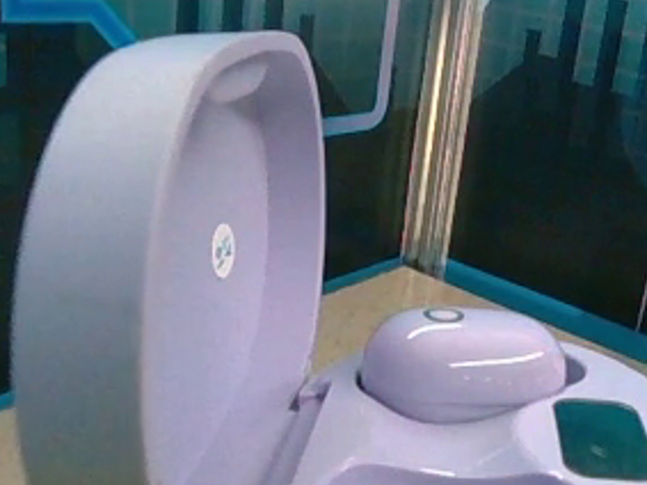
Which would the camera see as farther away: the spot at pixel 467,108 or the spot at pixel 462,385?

The spot at pixel 467,108

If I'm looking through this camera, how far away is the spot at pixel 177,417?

6.9 centimeters

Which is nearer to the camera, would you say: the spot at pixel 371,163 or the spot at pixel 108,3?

The spot at pixel 108,3

